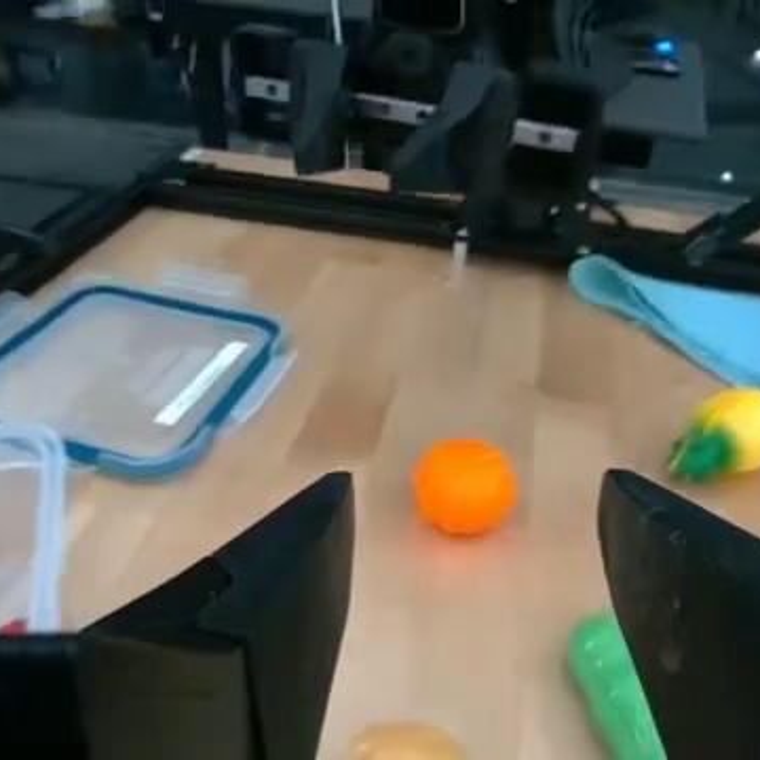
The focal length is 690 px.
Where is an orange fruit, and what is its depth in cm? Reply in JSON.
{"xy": [463, 476], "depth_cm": 34.0}
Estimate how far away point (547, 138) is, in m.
0.325
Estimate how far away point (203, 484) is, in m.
0.369
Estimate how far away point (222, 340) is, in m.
0.466
